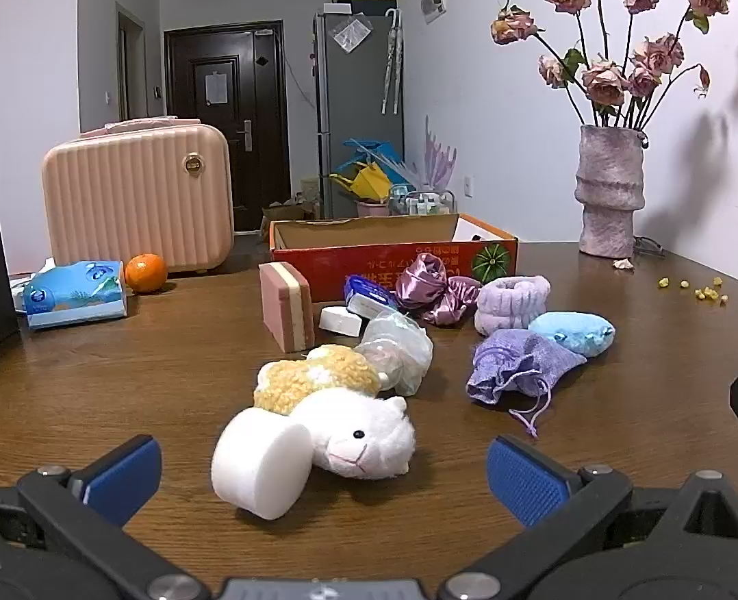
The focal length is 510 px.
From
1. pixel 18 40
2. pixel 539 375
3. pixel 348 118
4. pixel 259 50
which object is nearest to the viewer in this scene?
pixel 539 375

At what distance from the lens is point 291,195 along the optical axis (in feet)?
16.610

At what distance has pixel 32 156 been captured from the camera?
2470 mm

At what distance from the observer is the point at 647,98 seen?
768mm

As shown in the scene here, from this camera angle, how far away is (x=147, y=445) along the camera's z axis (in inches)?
4.98

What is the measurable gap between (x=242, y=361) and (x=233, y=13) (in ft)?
16.133

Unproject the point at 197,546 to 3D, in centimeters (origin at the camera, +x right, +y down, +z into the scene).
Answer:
(-9.3, 13.7, 25.0)

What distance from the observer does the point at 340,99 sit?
10.385 feet

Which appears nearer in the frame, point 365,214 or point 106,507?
point 106,507

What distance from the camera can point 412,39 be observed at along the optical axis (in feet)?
9.280

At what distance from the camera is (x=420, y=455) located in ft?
1.116

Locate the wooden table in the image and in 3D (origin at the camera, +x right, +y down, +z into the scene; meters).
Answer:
(124, 377), at (-0.233, 0.073, 0.447)

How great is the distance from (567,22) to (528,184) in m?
0.583

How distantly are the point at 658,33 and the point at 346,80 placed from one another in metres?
2.527

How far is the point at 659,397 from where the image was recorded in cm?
39.7

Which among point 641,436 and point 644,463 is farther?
point 641,436

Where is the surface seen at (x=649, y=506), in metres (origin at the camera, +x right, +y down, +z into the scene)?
(0.056, 0.039, 0.084)

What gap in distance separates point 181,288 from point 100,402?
1.111ft
